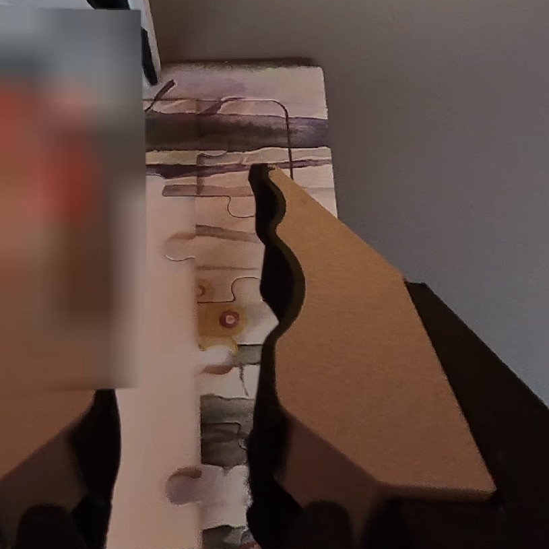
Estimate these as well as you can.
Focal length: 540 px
(1) Not the pixel distance, the real one: how far is pixel (x=455, y=404) from pixel (x=437, y=273)? Roughly is fine. Spell it out.
Solution: Ten centimetres.
(2) Not the pixel distance, the real one: how far is pixel (x=360, y=76) from pixel (x=319, y=248)? Roughly is fine. Spell it out.
Solution: Eleven centimetres.
(3) Not the pixel distance, the real one: how far is pixel (x=172, y=268) from pixel (x=43, y=451)? Roughly is fine. Spell it out.
Solution: Ten centimetres.
(4) depth from camera for pixel (x=43, y=451)
Roughly is fine. Spell it out.
Solution: Seven centimetres.
